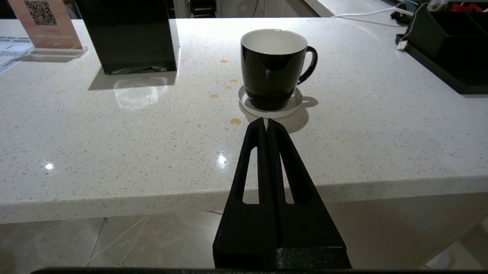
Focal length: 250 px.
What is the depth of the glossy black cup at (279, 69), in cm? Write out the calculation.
Physical span ≈ 12.2 cm
Endpoints: (279, 29), (279, 109)
Apparent span = 109 - 29 = 80 px
Depth = focal length * physical span / apparent span = 250 * 12.2 / 80 = 38.1 cm
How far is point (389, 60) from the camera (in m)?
0.536
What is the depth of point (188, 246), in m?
1.141
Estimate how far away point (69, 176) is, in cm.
29.2
